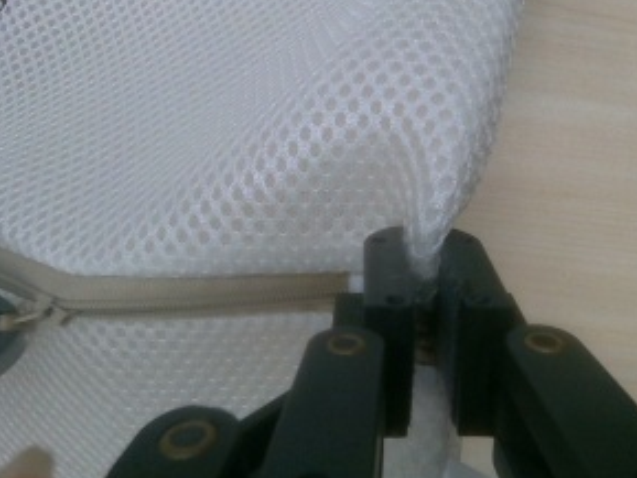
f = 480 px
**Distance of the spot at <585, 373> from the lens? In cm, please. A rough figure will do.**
6 cm

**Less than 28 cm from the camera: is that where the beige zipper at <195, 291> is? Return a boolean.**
true

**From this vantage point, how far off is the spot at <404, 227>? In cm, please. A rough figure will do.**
10 cm

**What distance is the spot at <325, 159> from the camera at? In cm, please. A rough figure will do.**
10 cm

